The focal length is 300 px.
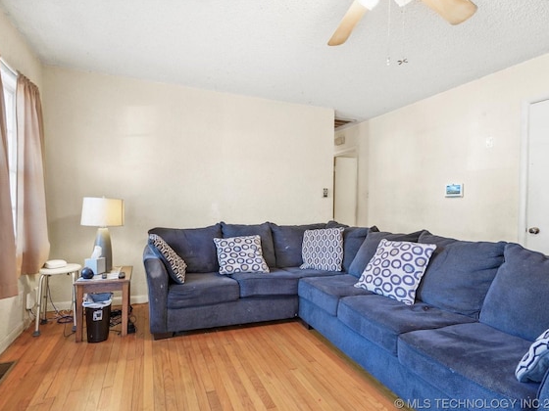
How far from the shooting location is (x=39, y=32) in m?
2.43

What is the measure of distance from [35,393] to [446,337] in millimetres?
2327

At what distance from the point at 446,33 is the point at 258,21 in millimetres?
1546

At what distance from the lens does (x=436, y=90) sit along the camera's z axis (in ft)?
12.5

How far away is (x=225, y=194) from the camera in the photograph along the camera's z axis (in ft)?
12.5

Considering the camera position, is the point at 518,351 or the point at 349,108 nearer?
the point at 518,351

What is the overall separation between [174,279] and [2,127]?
5.36 ft

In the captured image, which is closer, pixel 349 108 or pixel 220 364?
pixel 220 364

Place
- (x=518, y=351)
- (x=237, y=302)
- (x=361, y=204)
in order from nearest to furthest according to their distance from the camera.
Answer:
(x=518, y=351) → (x=237, y=302) → (x=361, y=204)

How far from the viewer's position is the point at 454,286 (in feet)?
6.73

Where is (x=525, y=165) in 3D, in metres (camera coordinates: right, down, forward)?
(2.44, -0.39, 3.09)

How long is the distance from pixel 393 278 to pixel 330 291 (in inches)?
18.8

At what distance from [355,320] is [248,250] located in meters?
1.36

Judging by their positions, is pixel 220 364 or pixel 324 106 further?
pixel 324 106

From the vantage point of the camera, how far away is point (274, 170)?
4.09 m

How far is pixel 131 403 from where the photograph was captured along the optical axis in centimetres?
166

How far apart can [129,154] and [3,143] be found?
1.46 m

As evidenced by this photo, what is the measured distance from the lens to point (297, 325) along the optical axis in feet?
9.43

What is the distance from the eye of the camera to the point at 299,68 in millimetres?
3138

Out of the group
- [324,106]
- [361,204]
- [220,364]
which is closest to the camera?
[220,364]

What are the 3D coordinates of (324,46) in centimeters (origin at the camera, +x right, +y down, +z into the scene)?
(43, -141, 271)

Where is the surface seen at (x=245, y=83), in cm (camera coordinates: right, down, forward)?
(-34, -142, 351)

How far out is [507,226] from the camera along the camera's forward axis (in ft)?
10.6
